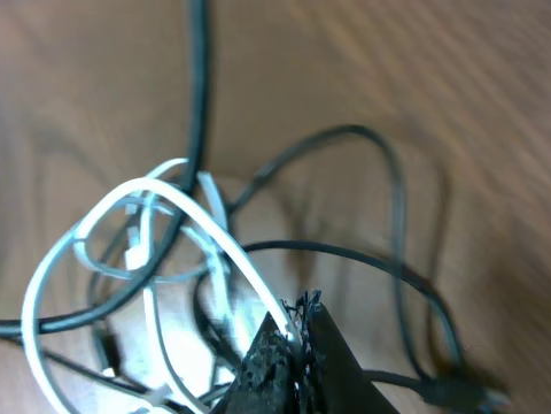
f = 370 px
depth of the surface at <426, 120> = 216 mm
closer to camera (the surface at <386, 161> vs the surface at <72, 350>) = the surface at <386, 161>
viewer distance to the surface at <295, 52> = 255 mm
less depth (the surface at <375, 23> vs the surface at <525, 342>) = the surface at <525, 342>
